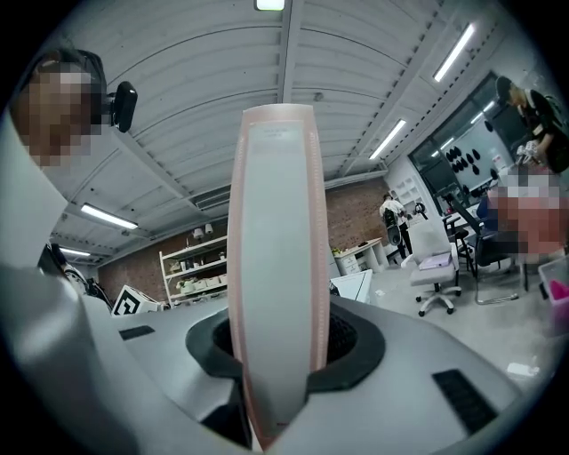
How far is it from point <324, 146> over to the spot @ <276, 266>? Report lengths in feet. About 10.4ft
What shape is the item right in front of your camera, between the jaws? It is a tall, flat-faced shape, roughly a long rectangle with slightly curved sides.
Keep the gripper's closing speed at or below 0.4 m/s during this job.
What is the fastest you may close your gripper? 0.4 m/s
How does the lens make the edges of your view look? Curved, with dark corners, like a fisheye
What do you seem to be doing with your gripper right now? Gripping a pale, pink-edged object
